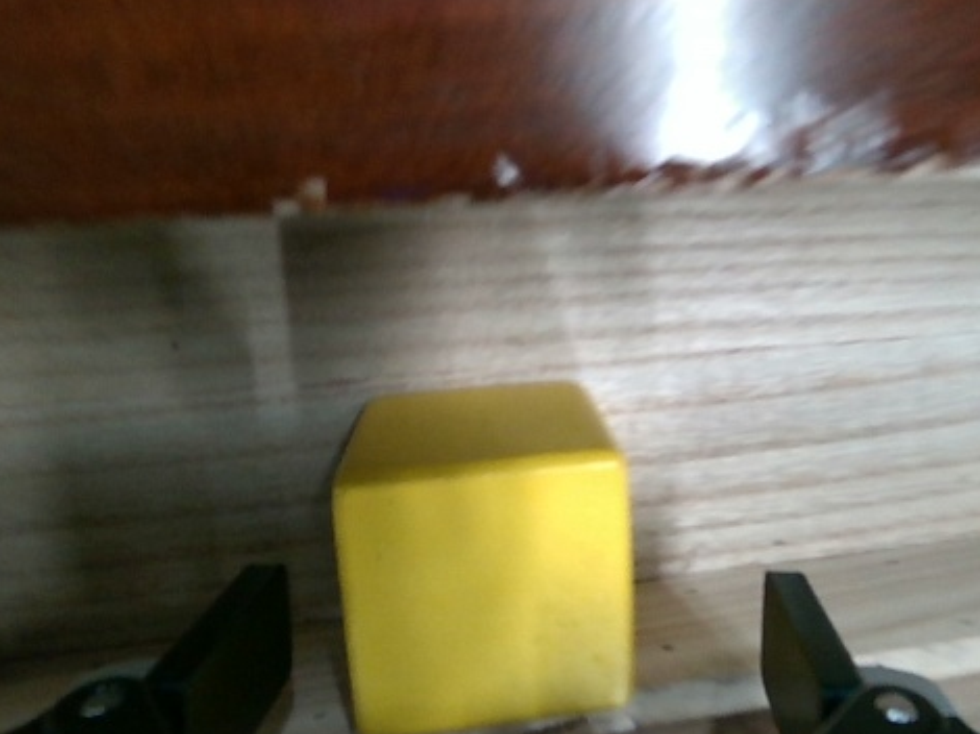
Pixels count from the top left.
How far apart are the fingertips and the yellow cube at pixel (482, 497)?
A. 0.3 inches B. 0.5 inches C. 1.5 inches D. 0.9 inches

C. 1.5 inches

